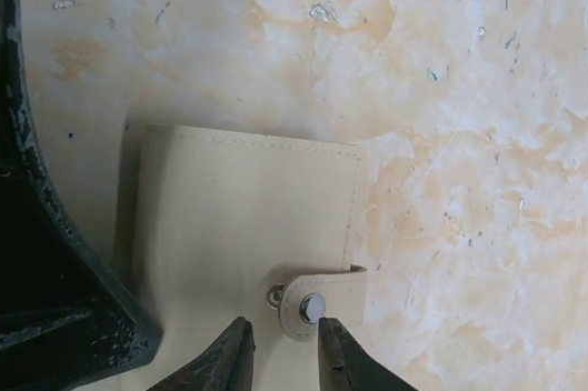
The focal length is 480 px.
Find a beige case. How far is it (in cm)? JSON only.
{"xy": [248, 196], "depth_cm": 14.9}
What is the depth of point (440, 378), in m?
0.233
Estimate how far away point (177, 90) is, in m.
0.155
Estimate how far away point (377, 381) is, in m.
0.093
